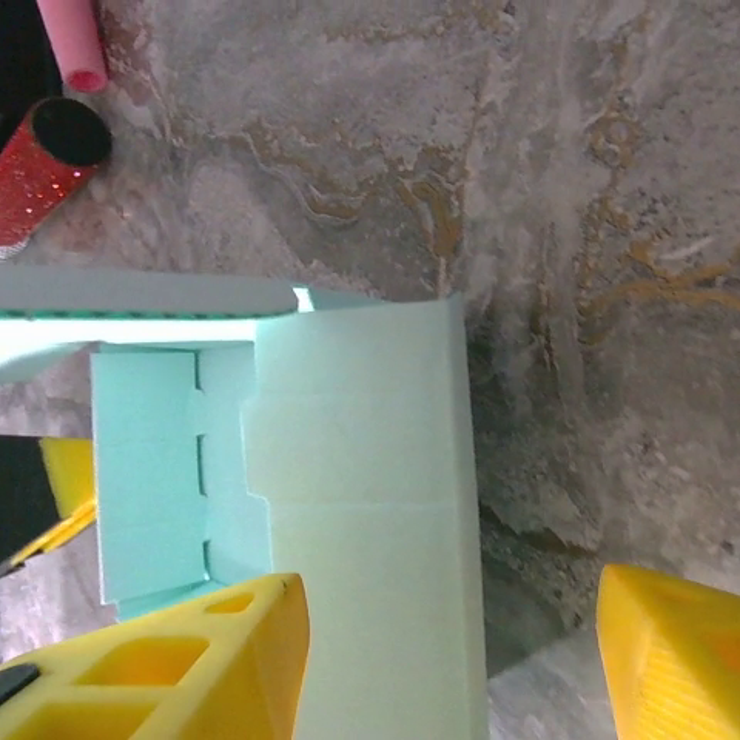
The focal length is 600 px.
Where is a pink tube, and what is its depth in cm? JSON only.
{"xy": [71, 34], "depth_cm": 31.8}
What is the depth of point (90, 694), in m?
0.06
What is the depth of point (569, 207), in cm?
12.7
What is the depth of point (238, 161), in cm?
22.9
